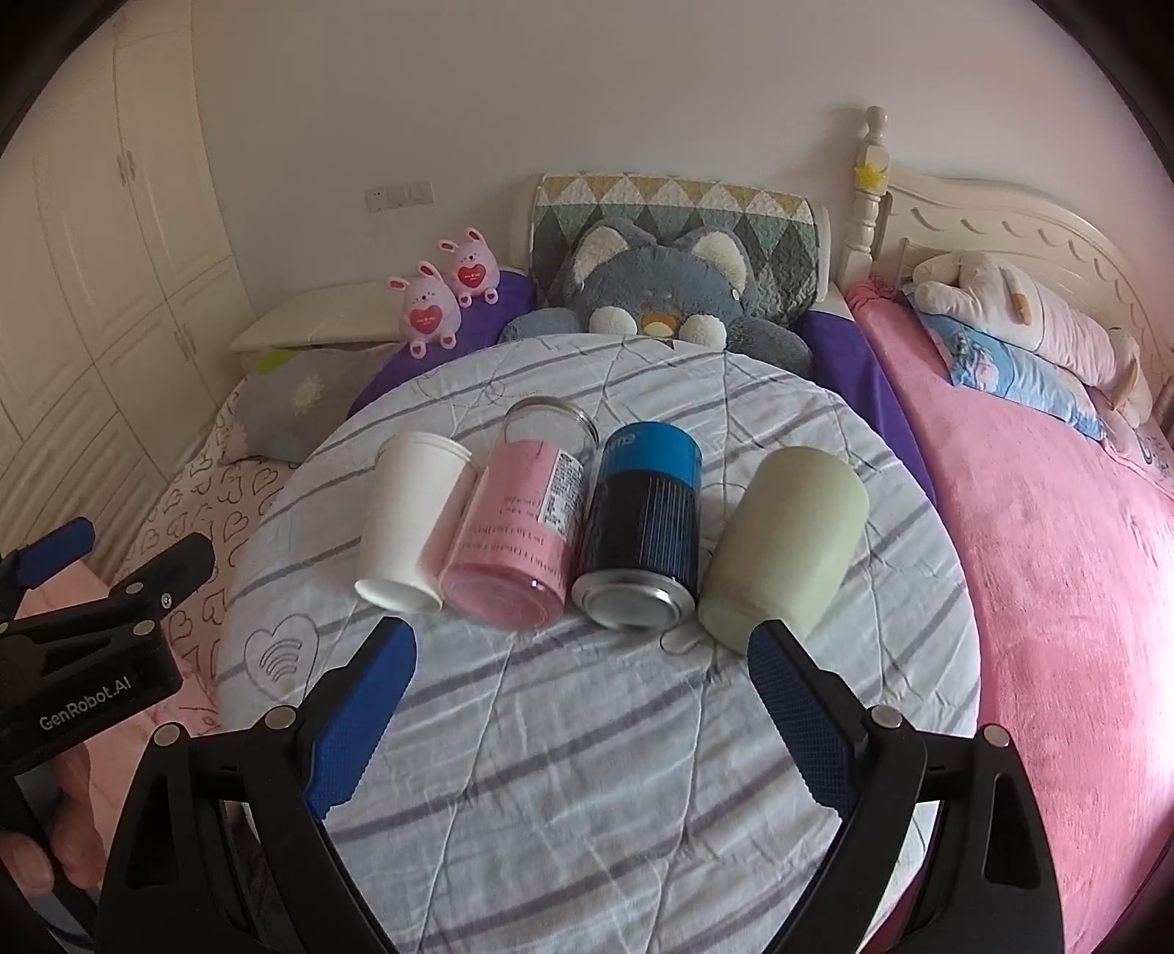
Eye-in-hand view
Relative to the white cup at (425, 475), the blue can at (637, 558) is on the right in the image.
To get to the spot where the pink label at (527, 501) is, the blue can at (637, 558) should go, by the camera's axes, 5.4 centimeters to the left, 2.7 centimeters up and 2.1 centimeters forward.
